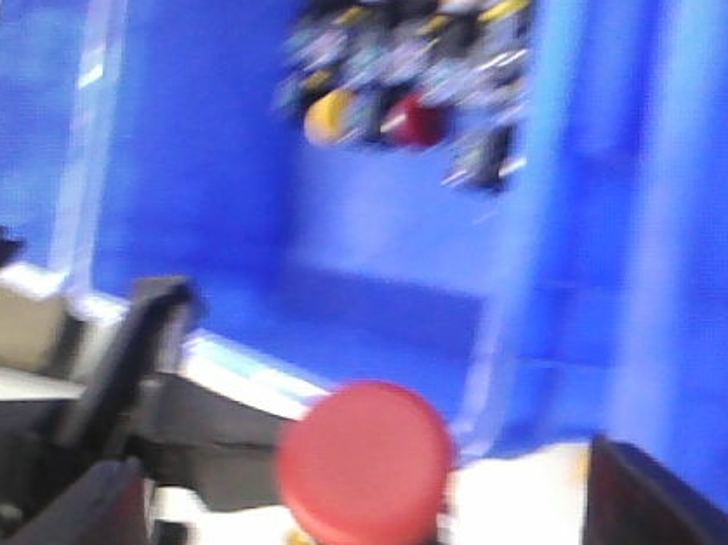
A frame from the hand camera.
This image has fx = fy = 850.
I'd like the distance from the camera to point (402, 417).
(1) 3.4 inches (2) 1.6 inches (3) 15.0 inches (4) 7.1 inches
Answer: (4)
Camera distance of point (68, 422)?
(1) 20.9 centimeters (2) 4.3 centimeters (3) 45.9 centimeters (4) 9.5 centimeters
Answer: (1)
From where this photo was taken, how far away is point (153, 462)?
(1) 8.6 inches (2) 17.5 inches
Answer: (1)
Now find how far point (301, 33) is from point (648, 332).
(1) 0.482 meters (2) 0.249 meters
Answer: (1)
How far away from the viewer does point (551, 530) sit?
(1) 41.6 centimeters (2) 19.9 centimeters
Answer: (1)
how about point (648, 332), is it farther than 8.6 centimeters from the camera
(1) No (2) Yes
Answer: (2)
